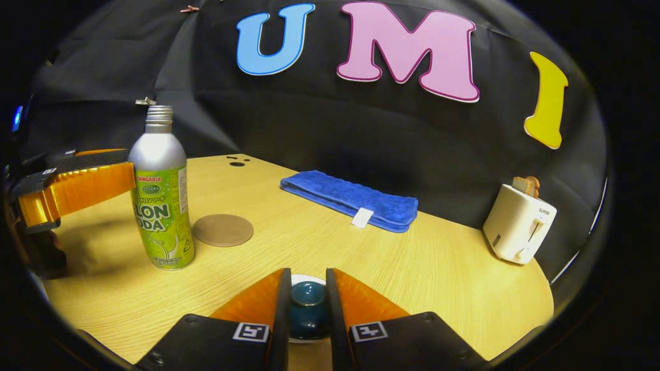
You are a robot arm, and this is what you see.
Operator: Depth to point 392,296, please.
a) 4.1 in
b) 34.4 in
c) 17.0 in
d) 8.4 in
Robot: d
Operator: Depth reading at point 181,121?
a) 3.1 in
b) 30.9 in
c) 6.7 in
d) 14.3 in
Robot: b
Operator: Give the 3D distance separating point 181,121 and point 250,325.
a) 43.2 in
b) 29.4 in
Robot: a
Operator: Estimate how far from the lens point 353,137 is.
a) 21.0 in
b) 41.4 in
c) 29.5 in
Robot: a
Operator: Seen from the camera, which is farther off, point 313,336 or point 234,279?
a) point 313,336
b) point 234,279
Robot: b
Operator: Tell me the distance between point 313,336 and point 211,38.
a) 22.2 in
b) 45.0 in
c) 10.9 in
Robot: b
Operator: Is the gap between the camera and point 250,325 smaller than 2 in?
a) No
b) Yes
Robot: a
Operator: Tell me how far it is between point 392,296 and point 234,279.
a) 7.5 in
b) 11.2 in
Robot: a
